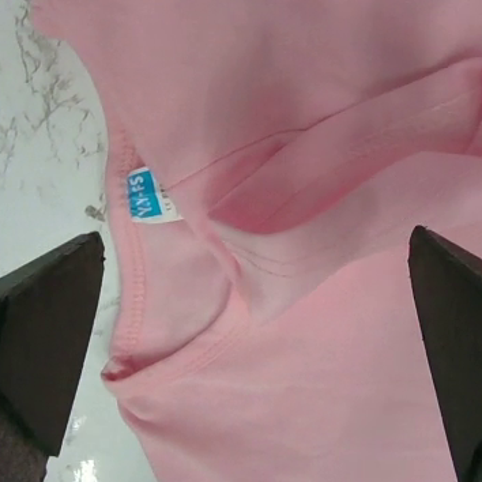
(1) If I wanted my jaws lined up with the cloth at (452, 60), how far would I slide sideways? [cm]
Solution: right 7.4 cm
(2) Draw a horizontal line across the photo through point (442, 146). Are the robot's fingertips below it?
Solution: yes
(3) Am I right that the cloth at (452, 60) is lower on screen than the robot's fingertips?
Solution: no
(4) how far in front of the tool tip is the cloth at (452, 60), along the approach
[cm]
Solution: 8.1 cm
